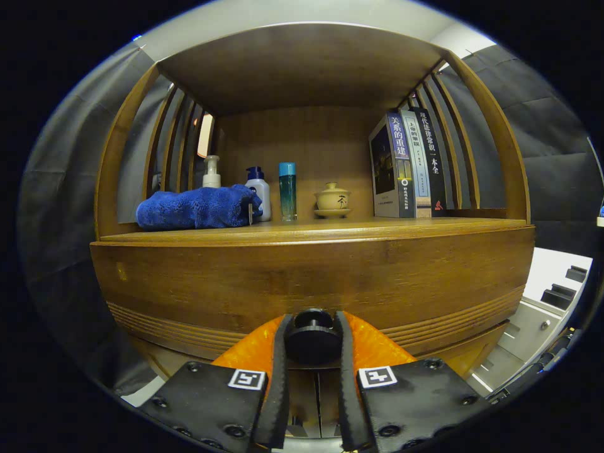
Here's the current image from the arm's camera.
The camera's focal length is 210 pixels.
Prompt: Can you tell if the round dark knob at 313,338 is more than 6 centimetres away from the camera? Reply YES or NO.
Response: YES

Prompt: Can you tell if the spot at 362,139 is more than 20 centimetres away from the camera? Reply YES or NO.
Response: YES

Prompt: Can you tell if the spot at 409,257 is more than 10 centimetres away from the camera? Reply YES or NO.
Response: YES

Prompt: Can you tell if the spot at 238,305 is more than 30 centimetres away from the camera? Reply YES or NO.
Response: NO

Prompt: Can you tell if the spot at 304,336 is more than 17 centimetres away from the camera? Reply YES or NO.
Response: NO

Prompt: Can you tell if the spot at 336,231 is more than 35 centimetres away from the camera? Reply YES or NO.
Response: NO

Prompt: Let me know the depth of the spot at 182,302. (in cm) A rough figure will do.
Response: 15 centimetres

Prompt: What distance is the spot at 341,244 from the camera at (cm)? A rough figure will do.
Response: 14 centimetres

